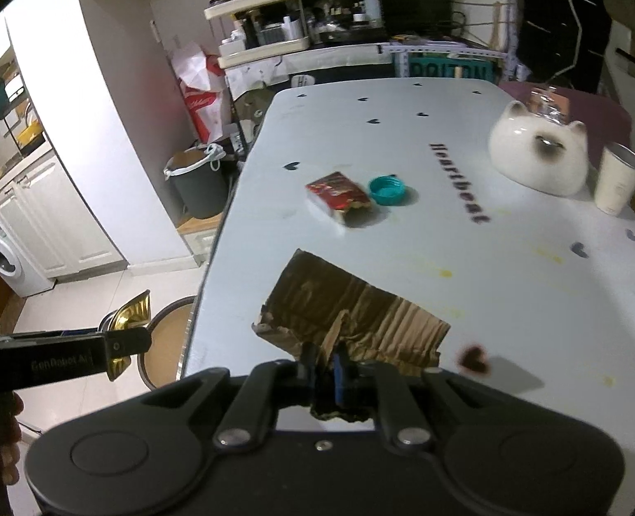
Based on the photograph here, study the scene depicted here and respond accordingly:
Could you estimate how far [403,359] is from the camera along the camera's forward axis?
147 mm

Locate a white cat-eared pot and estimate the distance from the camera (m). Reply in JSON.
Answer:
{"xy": [539, 152], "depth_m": 0.334}

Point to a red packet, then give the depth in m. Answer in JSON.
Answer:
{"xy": [337, 191], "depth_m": 0.382}

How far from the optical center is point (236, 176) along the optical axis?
133.8cm

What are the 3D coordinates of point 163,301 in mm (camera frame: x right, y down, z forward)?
(-752, 202, 1353)

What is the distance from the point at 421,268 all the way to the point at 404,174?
0.185 meters

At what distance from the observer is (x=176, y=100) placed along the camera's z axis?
1282mm

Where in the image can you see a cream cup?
[617,181]

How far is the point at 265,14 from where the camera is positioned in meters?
0.868

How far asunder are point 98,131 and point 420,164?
3.875 feet

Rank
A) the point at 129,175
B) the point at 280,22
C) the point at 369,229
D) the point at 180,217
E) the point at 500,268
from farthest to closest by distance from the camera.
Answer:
1. the point at 180,217
2. the point at 129,175
3. the point at 280,22
4. the point at 369,229
5. the point at 500,268

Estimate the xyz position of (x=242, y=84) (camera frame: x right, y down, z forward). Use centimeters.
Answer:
(-27.0, -62.2, 95.3)

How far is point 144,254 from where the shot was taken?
4.628 feet

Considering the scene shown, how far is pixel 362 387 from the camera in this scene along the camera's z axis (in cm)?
8.4

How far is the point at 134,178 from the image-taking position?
42.71 inches

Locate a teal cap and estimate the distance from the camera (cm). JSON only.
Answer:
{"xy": [388, 190], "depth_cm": 40.6}

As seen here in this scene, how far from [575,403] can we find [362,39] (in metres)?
1.094

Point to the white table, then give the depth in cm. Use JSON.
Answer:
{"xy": [506, 275], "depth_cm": 28.5}

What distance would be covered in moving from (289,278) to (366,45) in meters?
1.003

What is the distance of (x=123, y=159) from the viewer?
1.015 metres

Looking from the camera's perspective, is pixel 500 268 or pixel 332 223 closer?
pixel 500 268

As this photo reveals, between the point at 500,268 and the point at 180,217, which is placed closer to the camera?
the point at 500,268
